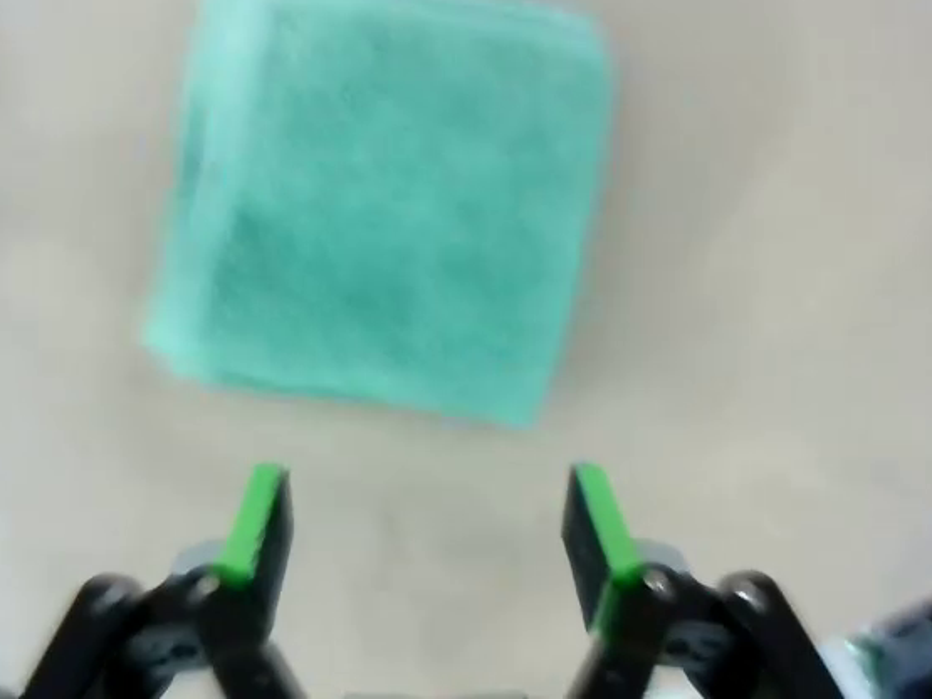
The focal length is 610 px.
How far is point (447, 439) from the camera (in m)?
0.296
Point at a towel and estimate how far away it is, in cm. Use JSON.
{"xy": [383, 195], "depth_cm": 25.2}
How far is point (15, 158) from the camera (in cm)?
25.0
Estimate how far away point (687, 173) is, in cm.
25.9
